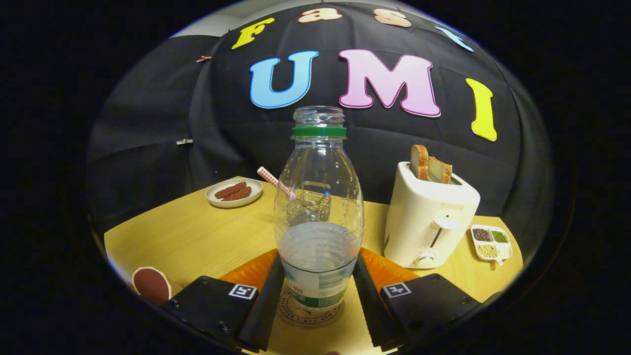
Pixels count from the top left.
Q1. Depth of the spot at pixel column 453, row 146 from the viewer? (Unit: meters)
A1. 0.371

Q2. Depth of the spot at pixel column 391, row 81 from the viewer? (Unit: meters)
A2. 0.373

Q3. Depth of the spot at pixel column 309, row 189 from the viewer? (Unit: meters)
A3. 0.086

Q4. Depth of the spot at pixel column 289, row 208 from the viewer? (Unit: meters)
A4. 0.090

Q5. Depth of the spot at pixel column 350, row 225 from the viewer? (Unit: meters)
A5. 0.092

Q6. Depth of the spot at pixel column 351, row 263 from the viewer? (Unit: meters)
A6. 0.098

